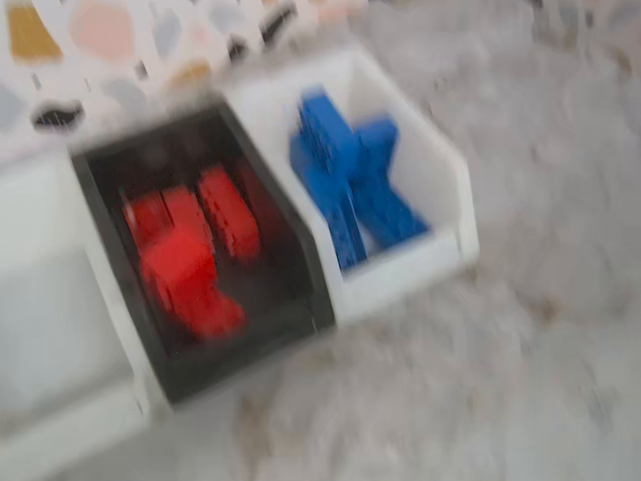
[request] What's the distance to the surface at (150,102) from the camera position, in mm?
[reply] Close to 501 mm.
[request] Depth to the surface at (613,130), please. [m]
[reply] 0.504 m, roughly.
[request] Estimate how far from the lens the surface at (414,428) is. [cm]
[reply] The depth is 32.7 cm.
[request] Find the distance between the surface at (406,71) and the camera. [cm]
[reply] About 54.4 cm from the camera.
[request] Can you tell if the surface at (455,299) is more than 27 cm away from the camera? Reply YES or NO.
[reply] YES.
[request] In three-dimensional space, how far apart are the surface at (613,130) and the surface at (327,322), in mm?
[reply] About 350 mm.
